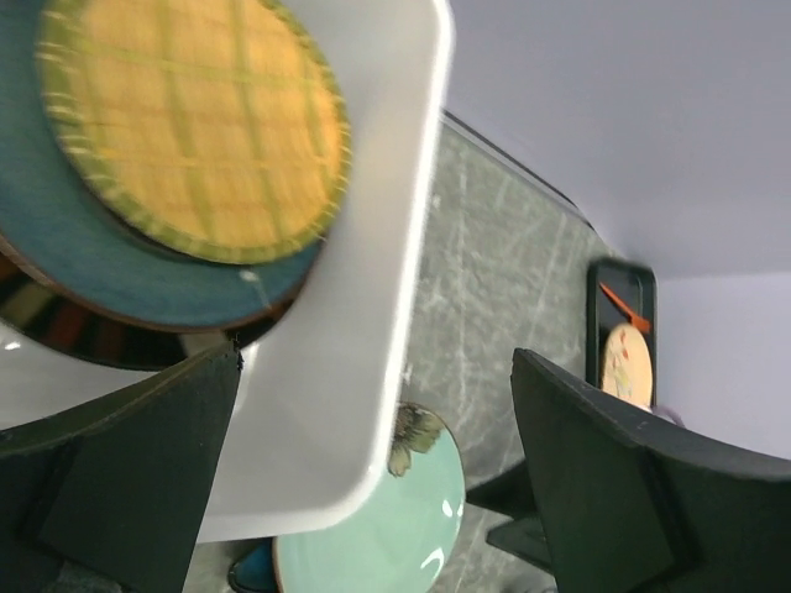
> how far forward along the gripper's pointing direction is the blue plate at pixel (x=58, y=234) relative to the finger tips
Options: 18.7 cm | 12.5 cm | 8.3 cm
8.3 cm
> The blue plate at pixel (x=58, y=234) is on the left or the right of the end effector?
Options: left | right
left
